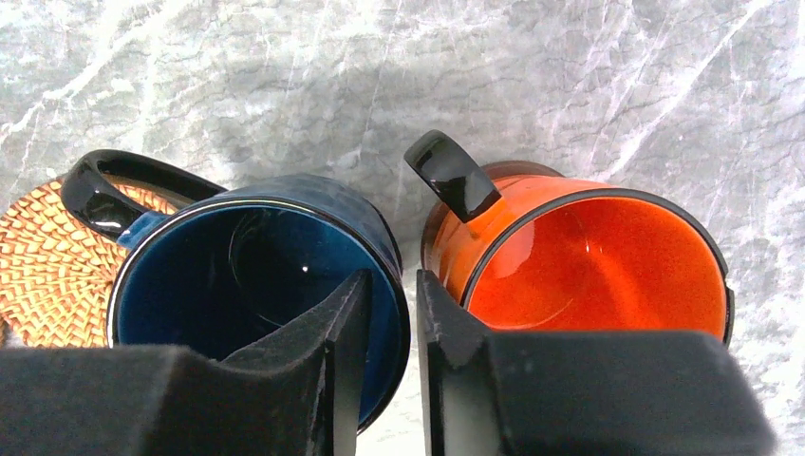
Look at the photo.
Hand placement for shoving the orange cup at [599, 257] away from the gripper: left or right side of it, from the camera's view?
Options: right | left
left
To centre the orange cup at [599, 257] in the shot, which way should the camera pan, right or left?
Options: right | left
right
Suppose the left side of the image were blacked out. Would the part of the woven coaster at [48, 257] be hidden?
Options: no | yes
yes
